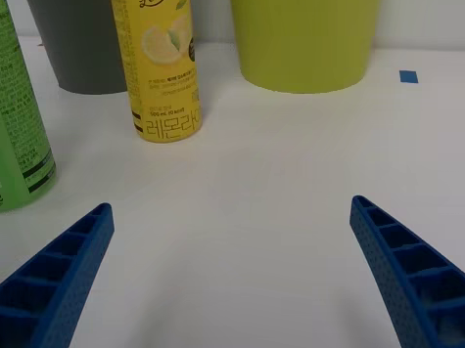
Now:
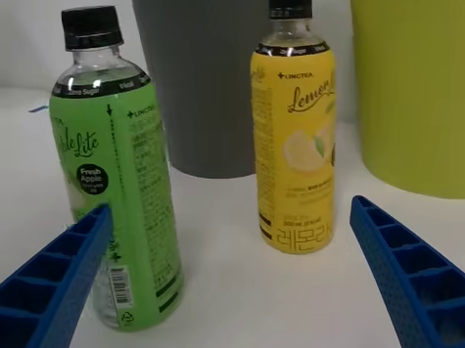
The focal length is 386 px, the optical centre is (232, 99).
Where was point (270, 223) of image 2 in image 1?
[140, 117]
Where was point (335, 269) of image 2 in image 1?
[197, 150]
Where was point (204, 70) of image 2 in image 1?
out of view
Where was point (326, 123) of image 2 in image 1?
[179, 18]
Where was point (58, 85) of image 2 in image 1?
out of view
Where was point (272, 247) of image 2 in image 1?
[144, 140]
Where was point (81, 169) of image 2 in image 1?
out of view
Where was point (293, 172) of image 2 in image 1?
[152, 65]
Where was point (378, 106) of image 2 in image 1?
[244, 15]
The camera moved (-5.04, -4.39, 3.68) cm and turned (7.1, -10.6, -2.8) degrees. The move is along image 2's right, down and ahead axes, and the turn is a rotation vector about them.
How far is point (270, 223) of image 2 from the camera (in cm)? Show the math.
Same point in image 1: (140, 117)
Lens distortion: small
Corrected for the turn = (140, 117) rotated by (-7.1, 10.6, 2.8) degrees = (211, 162)
Parallax in y = 162 − 223 = -61 px
Pixels from centre = 162 − 99 = 63 px
Depth = (focal length × move down − pixels from centre × move ahead) ÷ parallax = (386 × (-4.39) − 63 × 3.68) ÷ (-61) = (-1694.54 − 231.84) ÷ (-61) = -1926.38 ÷ (-61) = 31.6 cm
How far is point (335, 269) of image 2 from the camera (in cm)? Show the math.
Same point in image 1: (197, 150)
Lens distortion: small
Corrected for the turn = (197, 150) rotated by (-7.1, 10.6, 2.8) degrees = (265, 200)
Parallax in x = 265 − 335 = -70 px
Pixels from centre = 265 − 232 = 33 px
Depth = (focal length × move right − pixels from centre × move ahead) ÷ parallax = (386 × (-5.04) − 33 × 3.68) ÷ (-70) = (-1945.44 − 121.44) ÷ (-70) = -2066.88 ÷ (-70) = 29.5 cm
